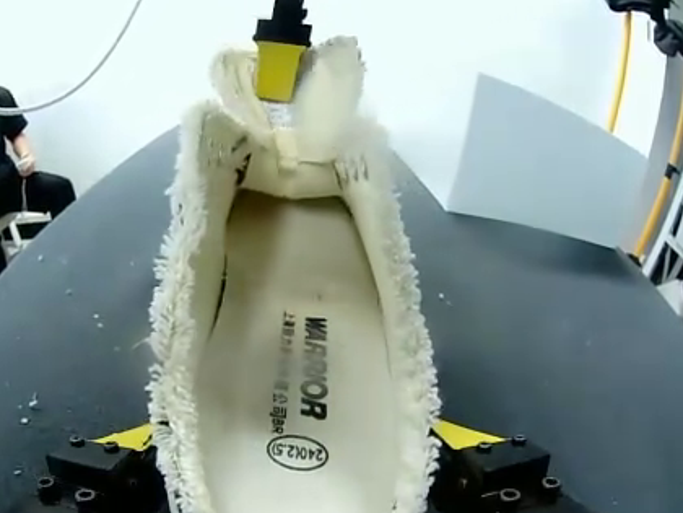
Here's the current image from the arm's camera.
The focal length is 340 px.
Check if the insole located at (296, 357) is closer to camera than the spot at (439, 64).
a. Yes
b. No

a

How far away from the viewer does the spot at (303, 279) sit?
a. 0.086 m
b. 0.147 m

b

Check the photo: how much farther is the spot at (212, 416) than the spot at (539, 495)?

0.031 m

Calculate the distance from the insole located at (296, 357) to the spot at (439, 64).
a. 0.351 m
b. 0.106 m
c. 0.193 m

a

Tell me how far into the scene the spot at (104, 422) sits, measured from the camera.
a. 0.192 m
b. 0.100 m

b

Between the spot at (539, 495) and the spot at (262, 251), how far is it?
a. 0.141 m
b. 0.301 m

a

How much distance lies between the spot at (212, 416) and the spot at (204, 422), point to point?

0.004 m

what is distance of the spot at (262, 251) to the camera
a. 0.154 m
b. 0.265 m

a

